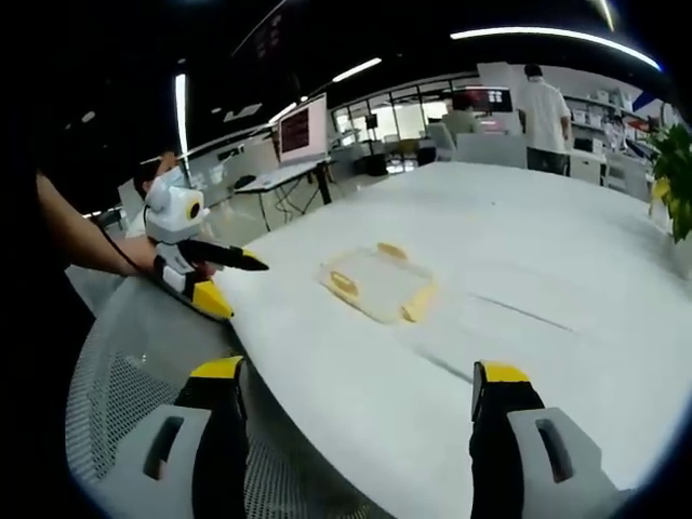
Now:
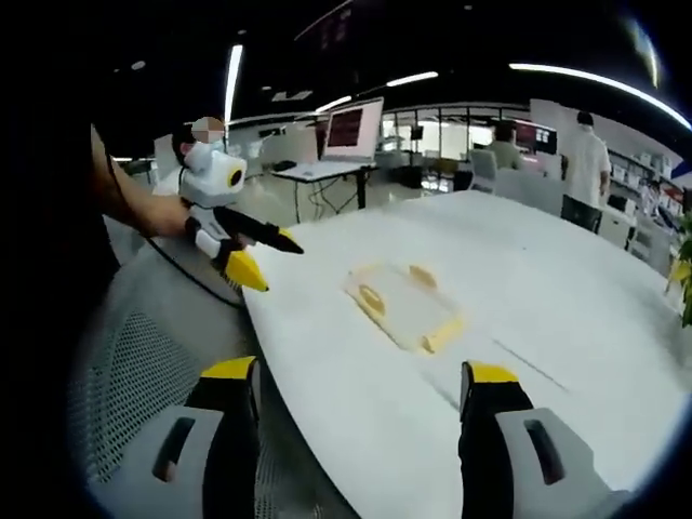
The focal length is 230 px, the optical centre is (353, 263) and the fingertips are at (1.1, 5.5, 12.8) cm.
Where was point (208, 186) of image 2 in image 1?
[170, 223]
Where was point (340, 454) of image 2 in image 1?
[339, 438]
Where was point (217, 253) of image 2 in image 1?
[184, 287]
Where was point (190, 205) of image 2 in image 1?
[156, 244]
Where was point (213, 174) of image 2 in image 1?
[173, 210]
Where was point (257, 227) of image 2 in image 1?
[222, 252]
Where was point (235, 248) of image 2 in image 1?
[199, 279]
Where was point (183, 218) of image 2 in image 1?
[151, 257]
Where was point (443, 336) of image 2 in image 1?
[421, 303]
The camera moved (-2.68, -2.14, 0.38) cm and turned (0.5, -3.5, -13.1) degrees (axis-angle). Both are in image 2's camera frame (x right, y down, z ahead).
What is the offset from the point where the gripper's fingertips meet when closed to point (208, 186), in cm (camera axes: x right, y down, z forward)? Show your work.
Match in image 1: (170, 223)
Lens distortion: too large to triangulate
Depth by eye ~ 21.4 cm
Right of the camera ~ -16.6 cm
Down from the camera ~ -8.8 cm
From the fingertips = (right, down, depth) - fingertips = (-16.6, -8.8, 21.4) - (1.1, 5.5, 12.8) = (-17.7, -14.3, 8.6) cm
Would closing now pinch that exact spot? no
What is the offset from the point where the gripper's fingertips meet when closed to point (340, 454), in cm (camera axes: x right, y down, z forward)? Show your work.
Match in image 1: (339, 438)
Lens distortion: too large to triangulate
Depth by eye ~ 14.9 cm
Right of the camera ~ -1.2 cm
Down from the camera ~ 16.8 cm
From the fingertips = (right, down, depth) - fingertips = (-1.2, 16.8, 14.9) - (1.1, 5.5, 12.8) = (-2.3, 11.3, 2.1) cm
Would closing now pinch that exact spot? no
